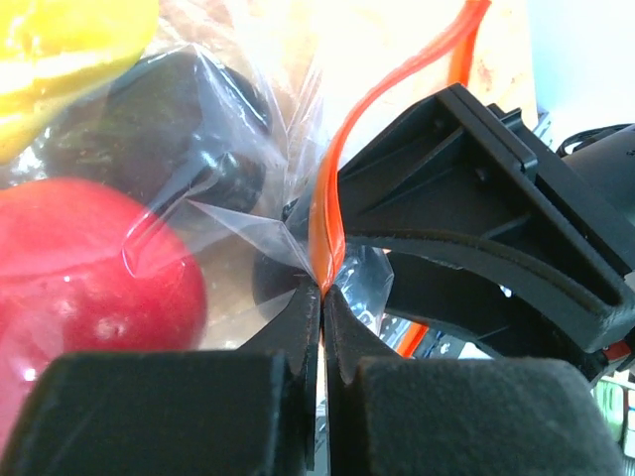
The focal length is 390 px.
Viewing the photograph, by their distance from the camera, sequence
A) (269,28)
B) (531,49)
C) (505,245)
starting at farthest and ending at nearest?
(531,49), (269,28), (505,245)

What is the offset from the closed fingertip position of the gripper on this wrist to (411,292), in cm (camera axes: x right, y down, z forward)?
(4.5, 0.7, 4.8)

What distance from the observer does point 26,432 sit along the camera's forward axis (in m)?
0.030

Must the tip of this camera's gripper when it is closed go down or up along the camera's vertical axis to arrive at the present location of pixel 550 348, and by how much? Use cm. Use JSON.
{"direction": "down", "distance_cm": 2.8}

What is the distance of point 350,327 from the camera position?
0.317 feet

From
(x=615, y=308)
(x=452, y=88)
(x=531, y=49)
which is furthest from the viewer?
(x=531, y=49)

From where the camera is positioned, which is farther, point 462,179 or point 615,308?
point 462,179

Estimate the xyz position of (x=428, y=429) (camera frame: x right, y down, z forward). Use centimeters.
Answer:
(0.8, 1.5, 3.0)

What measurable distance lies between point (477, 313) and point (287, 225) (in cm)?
10.1

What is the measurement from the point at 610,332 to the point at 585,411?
0.077 metres

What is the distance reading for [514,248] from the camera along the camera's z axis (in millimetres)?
118

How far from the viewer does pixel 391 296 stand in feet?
0.651

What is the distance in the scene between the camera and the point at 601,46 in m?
0.522

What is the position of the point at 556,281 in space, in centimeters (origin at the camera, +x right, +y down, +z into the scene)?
(5.9, 1.0, 9.7)

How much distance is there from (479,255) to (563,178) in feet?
0.139

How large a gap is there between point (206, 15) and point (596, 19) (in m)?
0.558

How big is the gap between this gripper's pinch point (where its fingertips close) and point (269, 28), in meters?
0.160

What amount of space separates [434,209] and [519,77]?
18.22 inches

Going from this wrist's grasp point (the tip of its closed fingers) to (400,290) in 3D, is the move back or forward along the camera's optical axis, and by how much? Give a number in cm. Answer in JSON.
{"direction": "forward", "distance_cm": 5.0}

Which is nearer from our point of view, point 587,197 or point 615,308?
point 615,308

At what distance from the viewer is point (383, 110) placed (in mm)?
274

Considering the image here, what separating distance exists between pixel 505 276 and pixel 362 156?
7.0cm

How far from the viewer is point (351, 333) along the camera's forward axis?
3.64 inches

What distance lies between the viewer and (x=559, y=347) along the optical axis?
0.161 m

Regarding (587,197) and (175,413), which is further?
(587,197)

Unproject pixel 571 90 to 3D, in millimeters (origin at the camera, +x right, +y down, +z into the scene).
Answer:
(372, -226, 572)

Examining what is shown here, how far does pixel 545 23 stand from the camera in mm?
540
